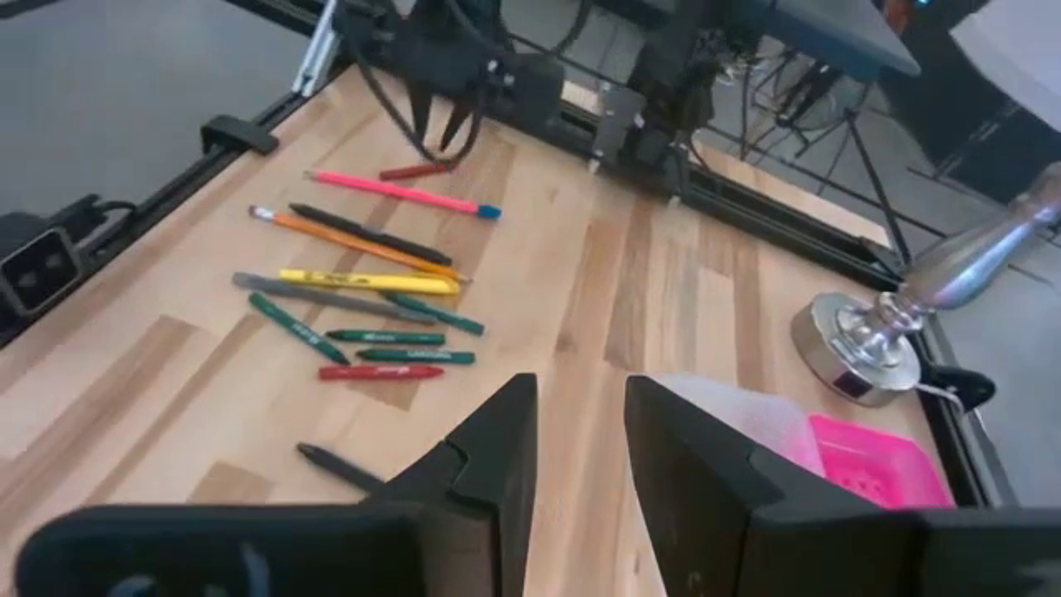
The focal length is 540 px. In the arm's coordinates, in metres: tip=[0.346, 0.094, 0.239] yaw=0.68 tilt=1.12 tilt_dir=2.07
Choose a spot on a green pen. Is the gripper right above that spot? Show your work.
Green pen: pixel (259, 300)
Going straight down, the gripper lands: below the picture
Error right in the picture ~ -0.129 m
Error up in the picture ~ 0.198 m
Picture right, in the arm's axes = (cos(yaw), sin(yaw)) = (cos(0.68), sin(0.68)) = (0.778, 0.629)
Picture up, in the arm's axes = (-sin(yaw), cos(yaw)) = (-0.629, 0.778)
Move = error right * picture right + error up * picture up = -0.129 * (0.778, 0.629) + 0.198 * (-0.629, 0.778) = (-0.225, 0.073) m
Target = tip + move = (0.346, 0.094) + (-0.225, 0.073) = (0.121, 0.167) m
Length of the move = sqrt((-0.225)**2 + 0.073**2) = 0.237 m
Lined up (within 0.02 m)? 0.237 >= 0.02, so no
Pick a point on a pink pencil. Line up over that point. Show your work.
Pink pencil: pixel (488, 213)
Going straight down, the gripper lands: below the picture
Error right in the picture ~ 0.030 m
Error up in the picture ~ 0.357 m
Picture right, in the arm's axes = (cos(yaw), sin(yaw)) = (cos(0.68), sin(0.68)) = (0.778, 0.629)
Picture up, in the arm's axes = (-sin(yaw), cos(yaw)) = (-0.629, 0.778)
Move = error right * picture right + error up * picture up = 0.030 * (0.778, 0.629) + 0.357 * (-0.629, 0.778) = (-0.201, 0.297) m
Target = tip + move = (0.346, 0.094) + (-0.201, 0.297) = (0.145, 0.391) m
Length of the move = sqrt((-0.201)**2 + 0.297**2) = 0.359 m
Lined up already (within 0.02 m)? 0.359 >= 0.02, so no
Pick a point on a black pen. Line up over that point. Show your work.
Black pen: pixel (315, 214)
Going straight down, the gripper lands: below the picture
Error right in the picture ~ -0.116 m
Error up in the picture ~ 0.296 m
Picture right, in the arm's axes = (cos(yaw), sin(yaw)) = (cos(0.68), sin(0.68)) = (0.778, 0.629)
Picture up, in the arm's axes = (-sin(yaw), cos(yaw)) = (-0.629, 0.778)
Move = error right * picture right + error up * picture up = -0.116 * (0.778, 0.629) + 0.296 * (-0.629, 0.778) = (-0.276, 0.157) m
Target = tip + move = (0.346, 0.094) + (-0.276, 0.157) = (0.070, 0.251) m
Length of the move = sqrt((-0.276)**2 + 0.157**2) = 0.318 m
Lined up already (within 0.02 m)? 0.318 >= 0.02, so no
